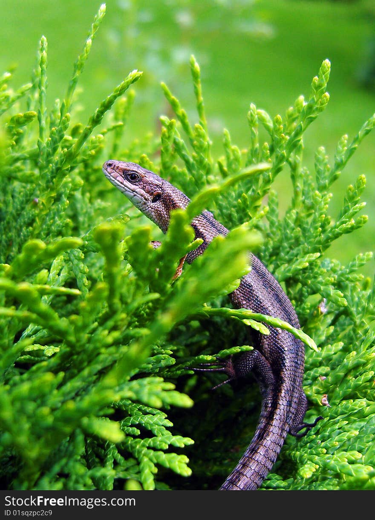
- For pixel [217, 265] and pixel [322, 431], whose distance to the camera is larger?
= pixel [322, 431]
- What distance is there between pixel [322, 431] and the lizard near [256, 298]? Use m. Digits only.
= 0.026
- From this vantage point, how far off is the lizard? Use m. Digits only.
= 0.122
- What depth does the camera see pixel [35, 445] at? Use m. Digits only.
= 0.084
- How far into the scene is pixel [265, 442], counting from the camera? Use m. Digits only.
= 0.107
- Estimate the distance that separates pixel [35, 445] and pixel [265, 442]. Use m. Digits only.
= 0.038
